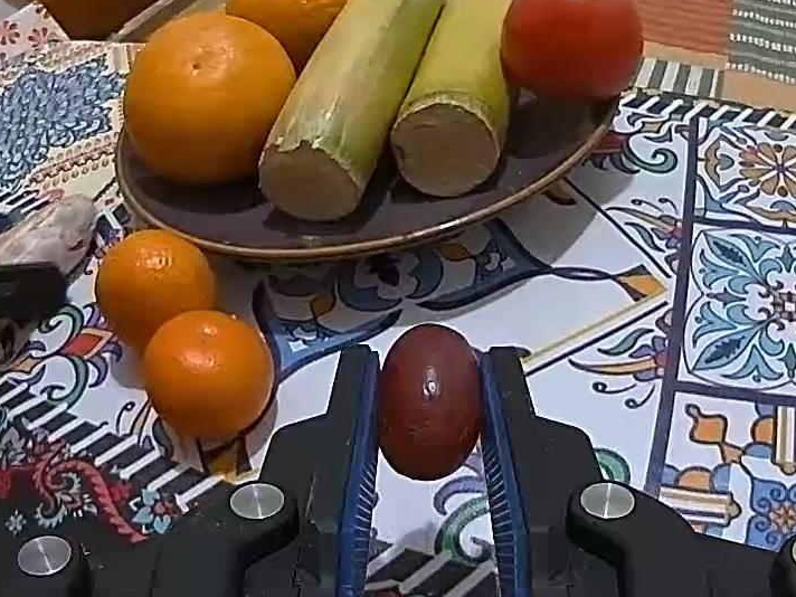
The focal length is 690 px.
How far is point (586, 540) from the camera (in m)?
0.073
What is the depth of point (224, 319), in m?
0.170
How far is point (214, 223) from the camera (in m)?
0.220
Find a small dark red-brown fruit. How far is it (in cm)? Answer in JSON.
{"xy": [428, 400], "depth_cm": 10.8}
